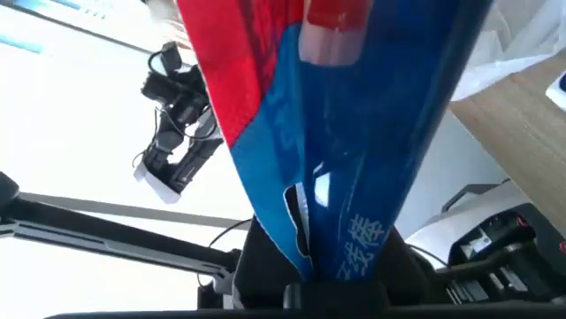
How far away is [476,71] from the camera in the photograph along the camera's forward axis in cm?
38.7

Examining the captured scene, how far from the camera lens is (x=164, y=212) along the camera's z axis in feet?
5.417

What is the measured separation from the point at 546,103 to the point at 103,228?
0.580 m

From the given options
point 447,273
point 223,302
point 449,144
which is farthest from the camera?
point 449,144

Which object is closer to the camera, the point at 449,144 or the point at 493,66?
the point at 493,66

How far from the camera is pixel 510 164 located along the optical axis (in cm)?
38.7

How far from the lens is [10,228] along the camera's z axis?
308 mm

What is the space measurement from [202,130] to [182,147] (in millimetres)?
63

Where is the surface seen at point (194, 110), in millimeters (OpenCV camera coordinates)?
(-185, -101, 601)

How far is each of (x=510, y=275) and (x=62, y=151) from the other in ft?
6.895

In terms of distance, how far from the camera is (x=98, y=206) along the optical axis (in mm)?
1545

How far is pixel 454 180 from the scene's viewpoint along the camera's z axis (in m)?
1.205

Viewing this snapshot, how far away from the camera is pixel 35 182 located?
1.494m

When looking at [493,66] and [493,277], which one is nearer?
[493,66]

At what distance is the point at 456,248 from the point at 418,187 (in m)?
0.394

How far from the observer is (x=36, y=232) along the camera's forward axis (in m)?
0.322

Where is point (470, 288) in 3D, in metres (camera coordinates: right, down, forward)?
(0.553, 0.382, 0.845)
